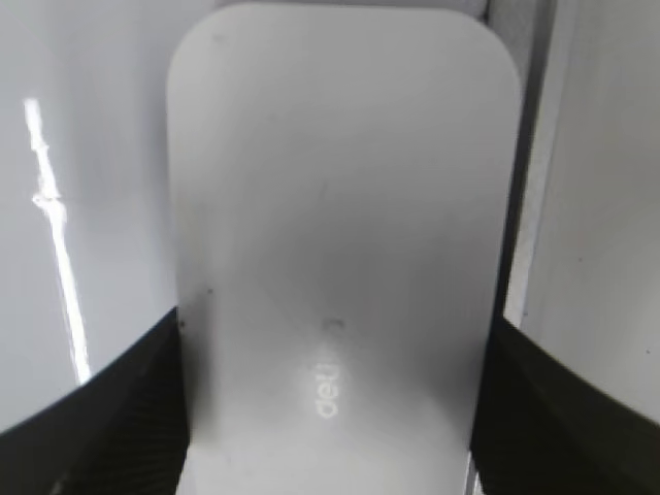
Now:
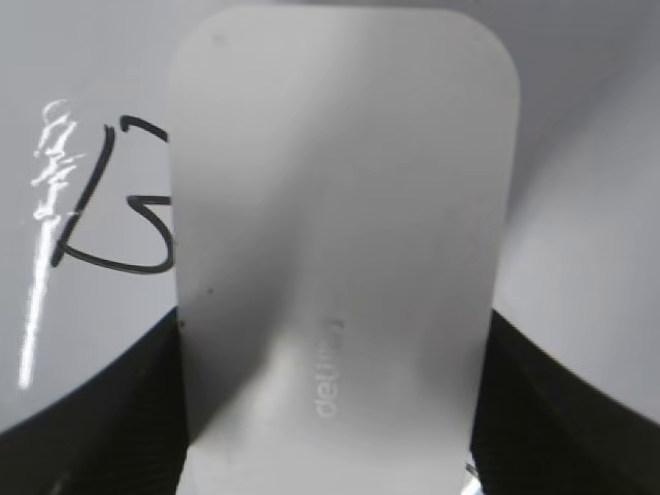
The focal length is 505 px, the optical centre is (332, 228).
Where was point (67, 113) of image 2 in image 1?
out of view
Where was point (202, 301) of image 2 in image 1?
moved
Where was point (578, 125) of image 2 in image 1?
out of view
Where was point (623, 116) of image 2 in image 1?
out of view
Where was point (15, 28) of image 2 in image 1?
out of view
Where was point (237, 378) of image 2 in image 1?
moved
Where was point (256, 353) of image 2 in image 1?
moved
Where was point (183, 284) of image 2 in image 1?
moved
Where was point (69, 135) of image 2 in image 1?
out of view
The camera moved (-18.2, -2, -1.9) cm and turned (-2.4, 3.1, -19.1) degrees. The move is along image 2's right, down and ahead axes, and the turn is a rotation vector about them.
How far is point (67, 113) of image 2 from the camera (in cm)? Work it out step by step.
In image 1: out of view, so can't triangulate
Depth by eye ≈ 17.2 cm
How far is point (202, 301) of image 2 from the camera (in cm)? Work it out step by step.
In image 1: it moved, so can't triangulate
Depth by eye ≈ 9.8 cm
